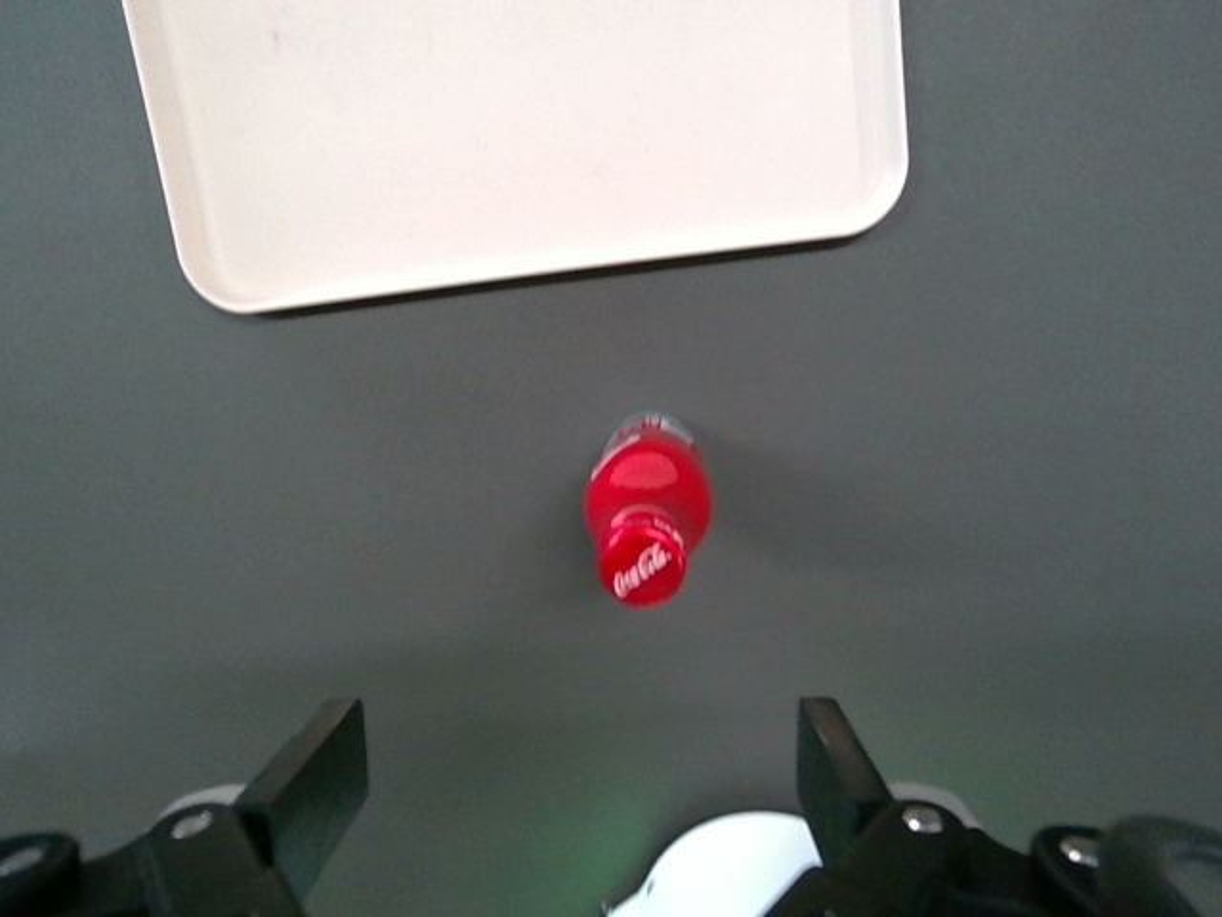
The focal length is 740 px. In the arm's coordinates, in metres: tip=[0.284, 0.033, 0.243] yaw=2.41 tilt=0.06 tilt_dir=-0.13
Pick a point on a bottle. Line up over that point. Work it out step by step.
Bottle: pixel (659, 520)
Spot straight below the gripper: (600, 597)
Gap right in the picture ≈ 0.018 m
Gap up in the picture ≈ 0.022 m
Picture right, in the arm's axes = (cos(yaw), sin(yaw)) = (cos(2.41), sin(2.41)) = (-0.744, 0.668)
Picture up, in the arm's axes = (-sin(yaw), cos(yaw)) = (-0.668, -0.744)
Move = gap right × picture right + gap up × picture up = 0.018 × (-0.744, 0.668) + 0.022 × (-0.668, -0.744) = (-0.028, -0.004) m
Target = tip + move = (0.284, 0.033) + (-0.028, -0.004) = (0.256, 0.029) m
Length of the move = √((-0.028)² + (-0.004)²) = 0.028 m
Lined up already (within 0.02 m)? 0.028 ≥ 0.02, so no
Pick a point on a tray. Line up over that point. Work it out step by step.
Tray: pixel (375, 148)
Spot straight below the gripper: (600, 597)
Gap right in the picture ≈ -0.126 m
Gap up in the picture ≈ 0.180 m
Picture right, in the arm's axes = (cos(yaw), sin(yaw)) = (cos(2.41), sin(2.41)) = (-0.744, 0.668)
Picture up, in the arm's axes = (-sin(yaw), cos(yaw)) = (-0.668, -0.744)
Move = gap right × picture right + gap up × picture up = -0.126 × (-0.744, 0.668) + 0.180 × (-0.668, -0.744) = (-0.026, -0.218) m
Target = tip + move = (0.284, 0.033) + (-0.026, -0.218) = (0.258, -0.185) m
Length of the move = √((-0.026)² + (-0.218)²) = 0.220 m
Lined up already (within 0.02 m)? 0.220 ≥ 0.02, so no
